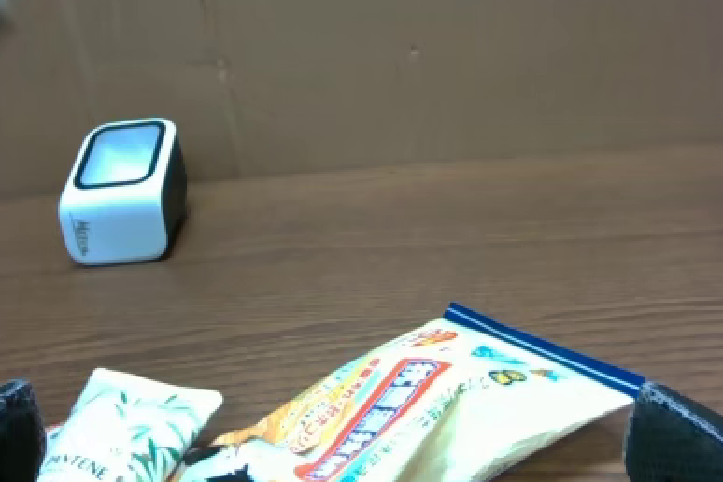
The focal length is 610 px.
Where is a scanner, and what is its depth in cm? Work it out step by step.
Location: (124, 191)
Endpoints: (62, 192), (185, 192)
Size in the image = 185 − 62 = 123 px
Actual size ≈ 10.4 cm
Distance from the camera = focal length × actual size ÷ size in the image = 610 × 10.4 ÷ 123 = 51.6 cm
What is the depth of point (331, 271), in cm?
46.7
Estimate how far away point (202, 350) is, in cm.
40.0
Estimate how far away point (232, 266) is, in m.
0.492
